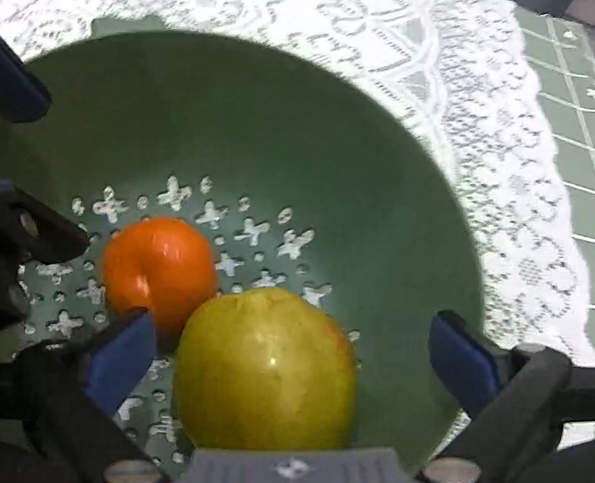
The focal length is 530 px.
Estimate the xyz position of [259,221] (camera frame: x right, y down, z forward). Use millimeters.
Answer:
(-19, -10, 267)

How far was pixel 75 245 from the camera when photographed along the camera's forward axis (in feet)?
0.545

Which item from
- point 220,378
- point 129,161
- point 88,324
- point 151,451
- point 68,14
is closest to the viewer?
point 220,378

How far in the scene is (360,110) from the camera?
0.218 meters

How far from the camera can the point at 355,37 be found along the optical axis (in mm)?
385

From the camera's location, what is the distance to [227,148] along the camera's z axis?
0.253m

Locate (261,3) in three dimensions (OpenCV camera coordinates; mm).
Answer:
(-27, -179, 383)

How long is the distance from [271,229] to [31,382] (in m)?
0.190

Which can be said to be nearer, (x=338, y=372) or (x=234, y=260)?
(x=338, y=372)

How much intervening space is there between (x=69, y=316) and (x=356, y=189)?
0.137 meters

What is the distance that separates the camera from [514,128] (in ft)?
1.208

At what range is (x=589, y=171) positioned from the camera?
1.187ft

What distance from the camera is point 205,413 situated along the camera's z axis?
6.72 inches

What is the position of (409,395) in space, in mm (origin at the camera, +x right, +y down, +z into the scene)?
(38, 52, 177)

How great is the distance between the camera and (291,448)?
16.7 cm

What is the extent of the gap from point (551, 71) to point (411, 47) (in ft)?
0.476

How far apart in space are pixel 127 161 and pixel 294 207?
8.3 centimetres

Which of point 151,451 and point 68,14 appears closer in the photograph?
point 151,451

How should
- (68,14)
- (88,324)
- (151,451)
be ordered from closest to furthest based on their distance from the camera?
(151,451)
(88,324)
(68,14)

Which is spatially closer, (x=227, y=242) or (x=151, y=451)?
(x=151, y=451)

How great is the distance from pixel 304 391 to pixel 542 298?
18.1 cm

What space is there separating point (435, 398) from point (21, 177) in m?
0.180

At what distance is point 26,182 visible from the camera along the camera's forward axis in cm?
20.9
